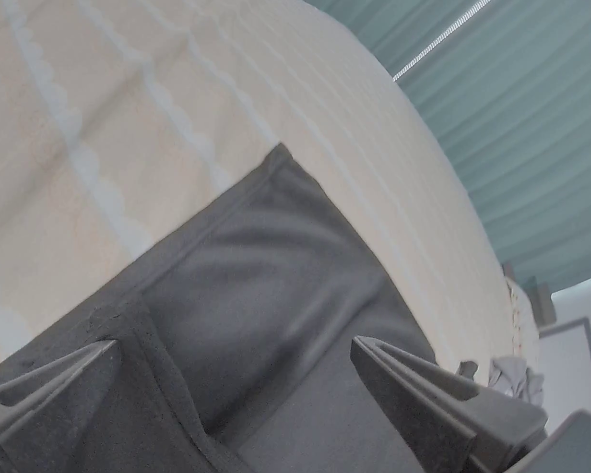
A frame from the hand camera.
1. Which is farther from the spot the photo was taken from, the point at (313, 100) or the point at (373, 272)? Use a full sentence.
Of the point at (313, 100) and the point at (373, 272), the one farther from the camera is the point at (313, 100).
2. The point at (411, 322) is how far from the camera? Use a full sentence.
From the viewpoint of this photo, the point at (411, 322) is 266 mm away.
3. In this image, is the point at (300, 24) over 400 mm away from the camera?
yes
